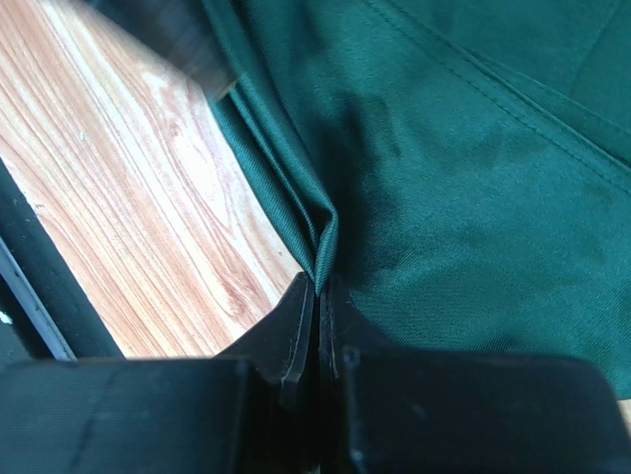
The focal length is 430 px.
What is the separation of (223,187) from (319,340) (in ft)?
0.302

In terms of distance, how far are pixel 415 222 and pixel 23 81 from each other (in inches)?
6.71

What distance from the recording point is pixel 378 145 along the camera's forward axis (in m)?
0.152

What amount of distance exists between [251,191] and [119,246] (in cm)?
6.2

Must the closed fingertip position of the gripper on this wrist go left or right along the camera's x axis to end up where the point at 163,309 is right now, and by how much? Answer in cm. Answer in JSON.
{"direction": "left", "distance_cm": 6.3}

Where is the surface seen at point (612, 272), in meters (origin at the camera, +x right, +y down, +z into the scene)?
(0.102, 0.012, 0.144)

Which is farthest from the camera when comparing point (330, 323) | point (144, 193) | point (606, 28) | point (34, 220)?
point (34, 220)

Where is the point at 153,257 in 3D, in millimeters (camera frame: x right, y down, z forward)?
(-67, 9, 175)

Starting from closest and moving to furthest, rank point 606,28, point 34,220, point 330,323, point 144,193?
point 330,323
point 606,28
point 144,193
point 34,220

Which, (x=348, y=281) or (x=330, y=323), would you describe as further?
(x=348, y=281)

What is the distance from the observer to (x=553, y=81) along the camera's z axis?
0.142m

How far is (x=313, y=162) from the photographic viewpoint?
0.510 ft

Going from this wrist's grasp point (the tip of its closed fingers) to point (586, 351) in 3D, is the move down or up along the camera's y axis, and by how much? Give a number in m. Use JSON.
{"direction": "down", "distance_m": 0.024}

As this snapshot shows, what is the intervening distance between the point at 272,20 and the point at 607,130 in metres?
0.121

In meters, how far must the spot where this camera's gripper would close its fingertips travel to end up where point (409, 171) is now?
0.053

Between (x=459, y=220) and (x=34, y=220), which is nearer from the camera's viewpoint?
(x=459, y=220)

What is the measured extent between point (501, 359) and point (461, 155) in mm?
126

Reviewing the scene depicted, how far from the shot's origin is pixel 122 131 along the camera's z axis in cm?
17.1

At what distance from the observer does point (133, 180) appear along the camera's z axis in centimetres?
17.2

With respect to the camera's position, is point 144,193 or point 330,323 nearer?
point 330,323

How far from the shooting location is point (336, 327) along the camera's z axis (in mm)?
94

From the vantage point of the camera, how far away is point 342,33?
0.491ft

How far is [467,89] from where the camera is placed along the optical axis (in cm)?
14.6

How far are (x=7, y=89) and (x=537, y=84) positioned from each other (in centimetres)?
20.8

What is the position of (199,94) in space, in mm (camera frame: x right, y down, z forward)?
(-45, -55, 164)

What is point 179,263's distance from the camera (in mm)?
173

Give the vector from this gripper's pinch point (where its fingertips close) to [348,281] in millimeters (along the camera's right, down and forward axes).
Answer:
(12, 0, 8)
